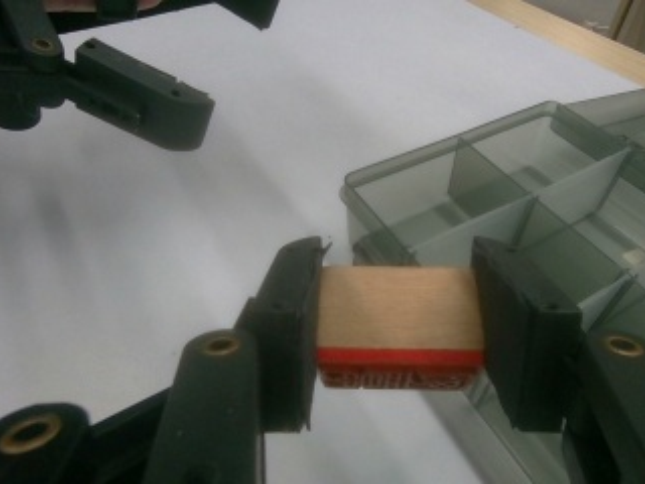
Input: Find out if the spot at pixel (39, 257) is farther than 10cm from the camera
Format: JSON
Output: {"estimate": true}
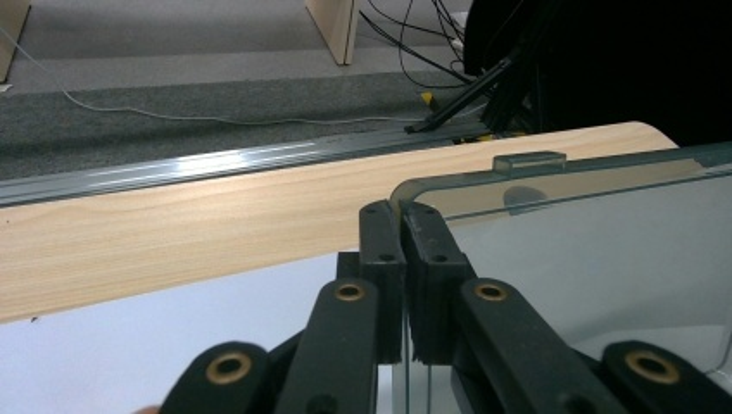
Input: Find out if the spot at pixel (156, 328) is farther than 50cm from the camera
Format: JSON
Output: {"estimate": false}
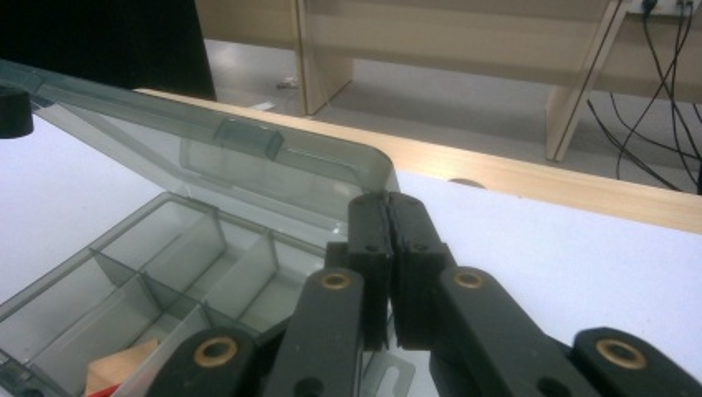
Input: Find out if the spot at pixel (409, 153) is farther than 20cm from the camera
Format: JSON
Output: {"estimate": true}
